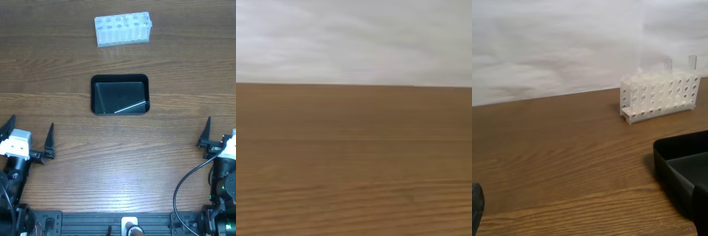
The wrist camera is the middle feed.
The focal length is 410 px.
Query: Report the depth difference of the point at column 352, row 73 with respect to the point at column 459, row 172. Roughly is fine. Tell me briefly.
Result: The gap is 7 inches.
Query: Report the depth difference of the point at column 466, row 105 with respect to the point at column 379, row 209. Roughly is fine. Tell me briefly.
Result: The gap is 9 inches.
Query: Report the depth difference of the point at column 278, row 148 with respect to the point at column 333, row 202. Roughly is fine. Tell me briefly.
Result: The gap is 3 inches.
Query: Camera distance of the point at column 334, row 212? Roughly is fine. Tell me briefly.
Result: The point at column 334, row 212 sits about 15 inches away.
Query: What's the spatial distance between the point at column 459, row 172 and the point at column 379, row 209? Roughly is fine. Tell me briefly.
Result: About 5 inches apart.
